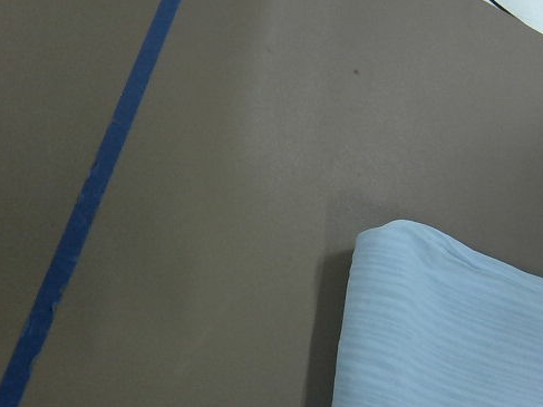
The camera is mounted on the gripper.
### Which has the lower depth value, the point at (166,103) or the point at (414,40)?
The point at (166,103).

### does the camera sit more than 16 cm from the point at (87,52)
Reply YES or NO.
YES.

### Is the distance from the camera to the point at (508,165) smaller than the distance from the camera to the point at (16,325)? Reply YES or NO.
NO.

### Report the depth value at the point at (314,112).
31.5 cm.

